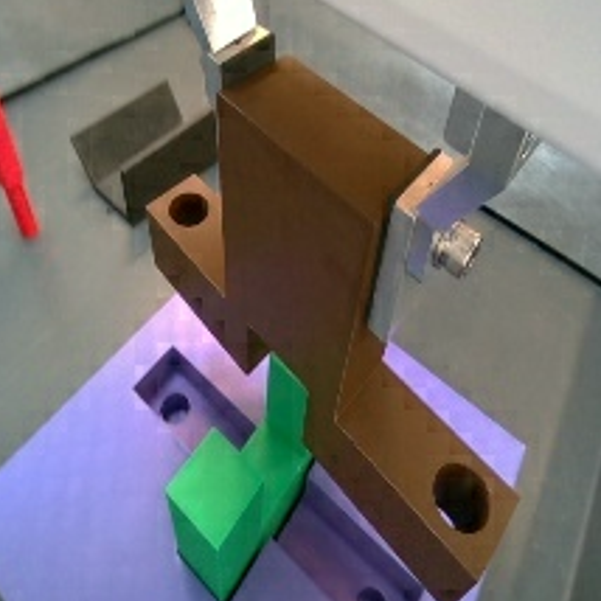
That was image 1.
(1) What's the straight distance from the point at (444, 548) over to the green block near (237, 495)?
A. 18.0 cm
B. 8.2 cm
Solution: B
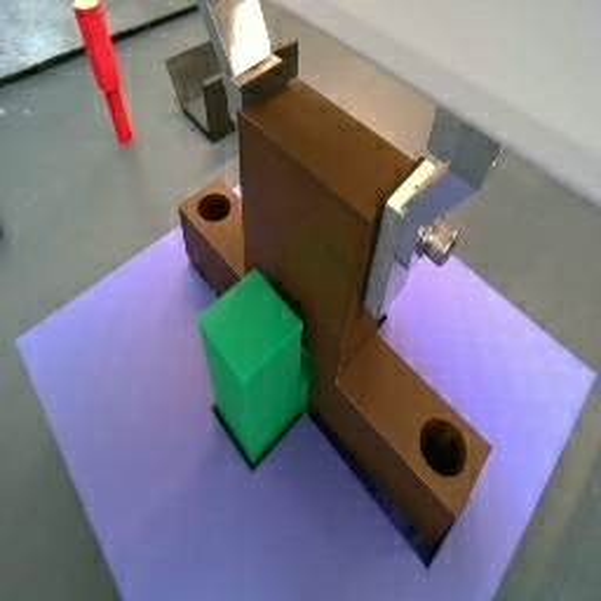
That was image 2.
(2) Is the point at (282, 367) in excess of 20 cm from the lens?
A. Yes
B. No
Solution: B
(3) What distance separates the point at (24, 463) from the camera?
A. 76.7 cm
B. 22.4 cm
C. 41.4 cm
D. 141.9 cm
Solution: B
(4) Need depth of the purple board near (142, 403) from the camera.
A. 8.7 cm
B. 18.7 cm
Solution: B
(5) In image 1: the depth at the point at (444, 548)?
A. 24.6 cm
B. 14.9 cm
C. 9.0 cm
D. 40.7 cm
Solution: B
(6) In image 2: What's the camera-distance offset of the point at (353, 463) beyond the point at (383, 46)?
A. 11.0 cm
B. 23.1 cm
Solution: A
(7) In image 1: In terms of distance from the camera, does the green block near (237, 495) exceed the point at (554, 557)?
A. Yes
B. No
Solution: B
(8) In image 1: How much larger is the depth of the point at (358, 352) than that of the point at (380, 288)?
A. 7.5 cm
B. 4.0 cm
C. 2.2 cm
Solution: C
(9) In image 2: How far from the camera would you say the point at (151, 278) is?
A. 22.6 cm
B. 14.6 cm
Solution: A
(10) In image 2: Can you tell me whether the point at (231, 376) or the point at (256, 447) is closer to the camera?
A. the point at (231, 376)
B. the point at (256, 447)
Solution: A
